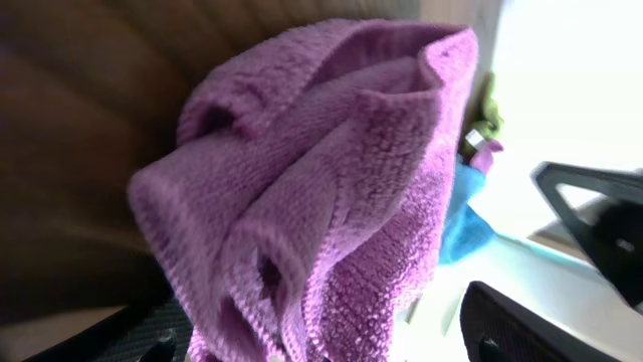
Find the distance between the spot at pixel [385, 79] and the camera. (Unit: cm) Around 9.2 centimeters.
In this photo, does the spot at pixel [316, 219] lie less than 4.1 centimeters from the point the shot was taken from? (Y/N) N.
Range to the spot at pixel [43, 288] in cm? Around 6.5 centimeters.
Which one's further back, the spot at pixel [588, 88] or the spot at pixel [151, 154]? The spot at pixel [588, 88].
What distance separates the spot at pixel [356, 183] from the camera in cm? Around 7.6 centimeters.
